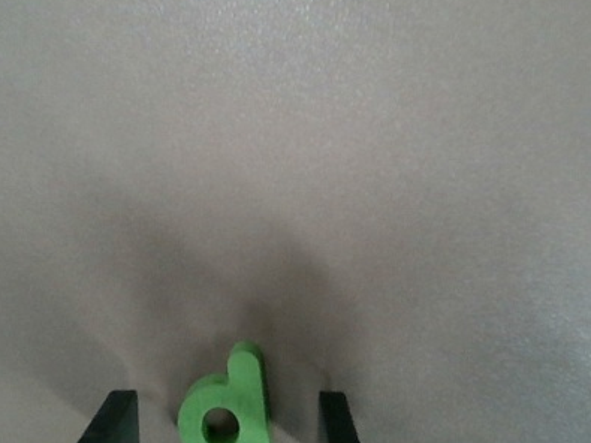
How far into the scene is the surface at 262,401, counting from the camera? 15.3 cm
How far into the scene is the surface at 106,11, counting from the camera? 14.6 cm
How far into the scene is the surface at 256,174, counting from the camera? 15.1 cm
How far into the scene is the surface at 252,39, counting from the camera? 14.6 cm
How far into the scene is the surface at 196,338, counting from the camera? 15.9 cm
